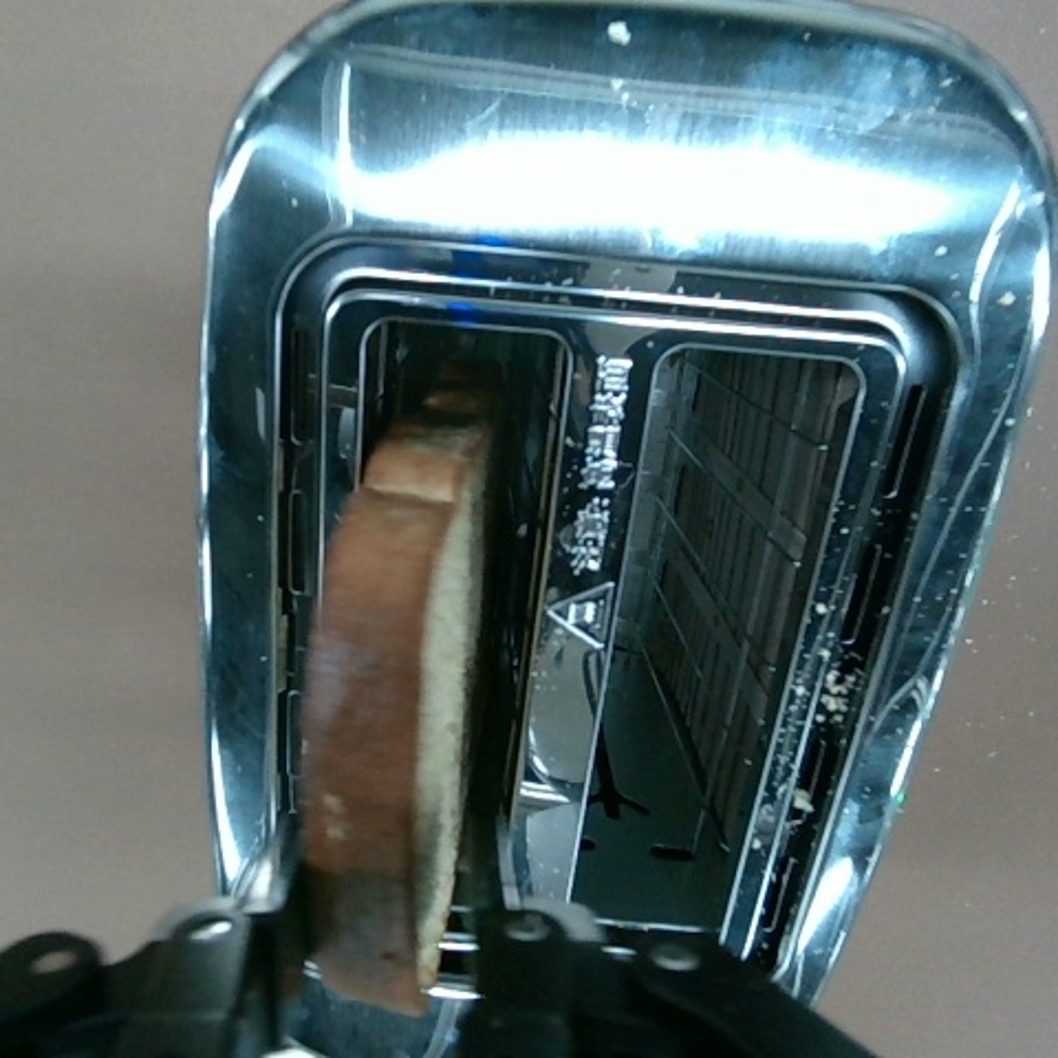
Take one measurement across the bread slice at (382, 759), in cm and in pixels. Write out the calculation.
Actual size ≈ 10.4 cm
Edges: (360, 999), (415, 415)
Size in pixels = √((415 − 360)² + (999 − 415)²) = 587 px
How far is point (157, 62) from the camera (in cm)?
29.5
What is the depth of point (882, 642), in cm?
16.4
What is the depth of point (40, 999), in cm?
10.2
